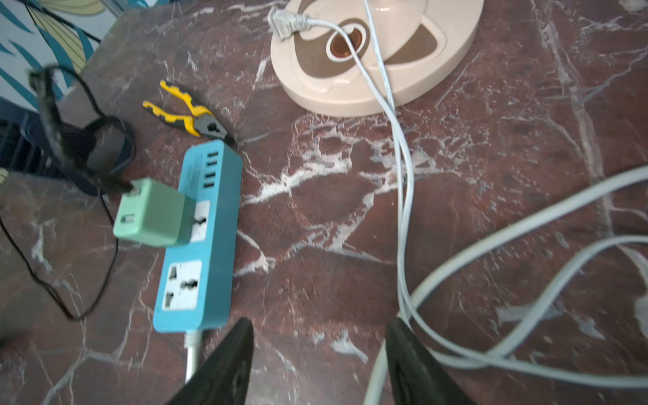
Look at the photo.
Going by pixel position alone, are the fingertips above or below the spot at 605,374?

Above.

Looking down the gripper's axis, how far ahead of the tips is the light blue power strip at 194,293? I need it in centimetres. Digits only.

6.5

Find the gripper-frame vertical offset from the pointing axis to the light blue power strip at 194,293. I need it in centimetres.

down: 5.2

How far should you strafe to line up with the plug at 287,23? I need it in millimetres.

left: 36

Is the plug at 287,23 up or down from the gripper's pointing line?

up

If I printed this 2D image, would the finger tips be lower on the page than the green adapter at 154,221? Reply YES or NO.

YES.

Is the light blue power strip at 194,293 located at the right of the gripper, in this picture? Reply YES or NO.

NO.

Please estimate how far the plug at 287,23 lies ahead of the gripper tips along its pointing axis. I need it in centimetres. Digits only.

23.7

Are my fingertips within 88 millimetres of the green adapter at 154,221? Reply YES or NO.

NO.

